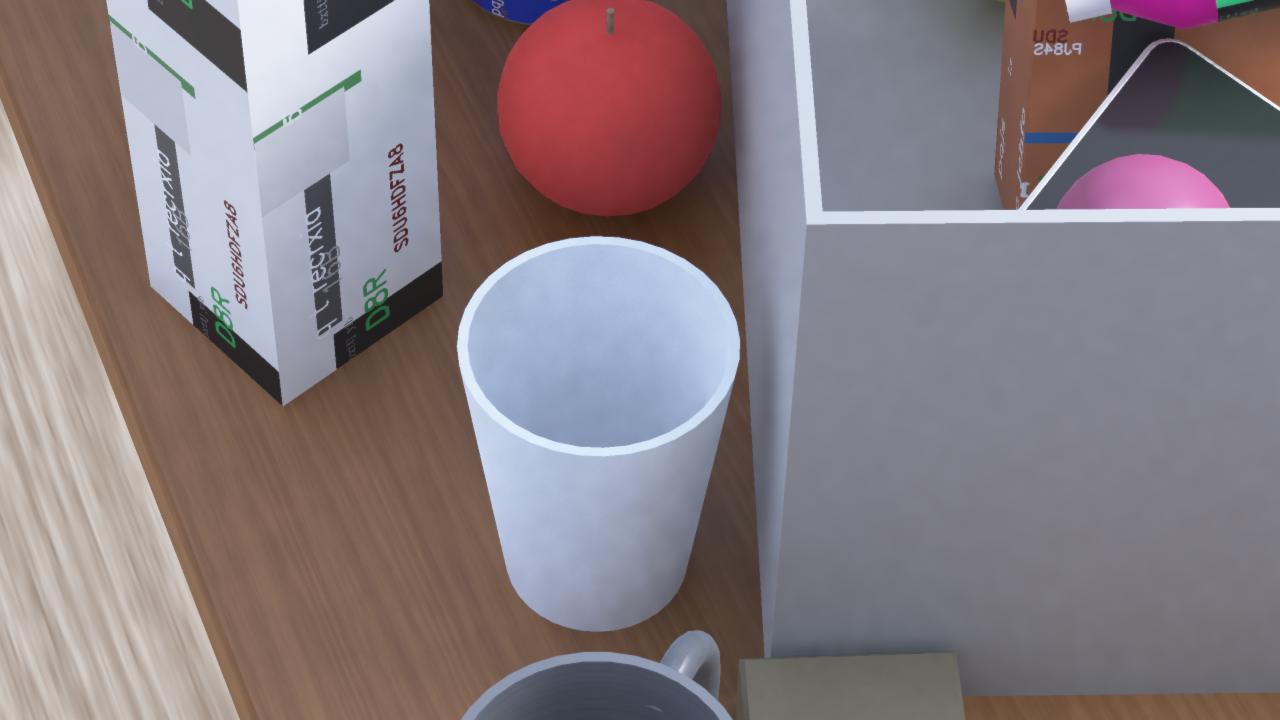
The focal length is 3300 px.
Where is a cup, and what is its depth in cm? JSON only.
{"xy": [597, 383], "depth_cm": 102.2}
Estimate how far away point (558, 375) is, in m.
1.017
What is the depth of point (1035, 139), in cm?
106.6
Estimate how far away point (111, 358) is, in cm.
109.0
